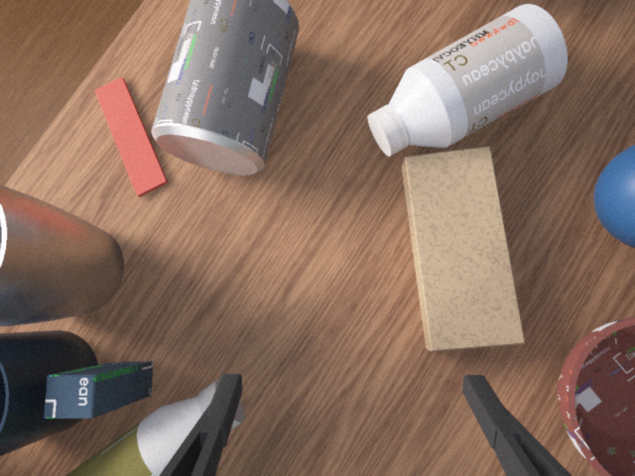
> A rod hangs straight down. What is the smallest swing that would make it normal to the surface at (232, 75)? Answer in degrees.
28 deg
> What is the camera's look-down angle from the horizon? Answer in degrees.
78 deg
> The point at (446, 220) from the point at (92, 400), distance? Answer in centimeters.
23.0 cm
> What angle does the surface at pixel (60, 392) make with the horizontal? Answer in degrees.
0 deg
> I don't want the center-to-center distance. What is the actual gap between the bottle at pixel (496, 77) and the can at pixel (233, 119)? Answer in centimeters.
6.0 cm
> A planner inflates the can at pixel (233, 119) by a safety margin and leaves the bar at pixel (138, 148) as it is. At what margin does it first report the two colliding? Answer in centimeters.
2.4 cm
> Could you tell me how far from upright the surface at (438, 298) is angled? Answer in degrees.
90 deg
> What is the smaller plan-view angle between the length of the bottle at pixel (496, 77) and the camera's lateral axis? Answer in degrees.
29 deg
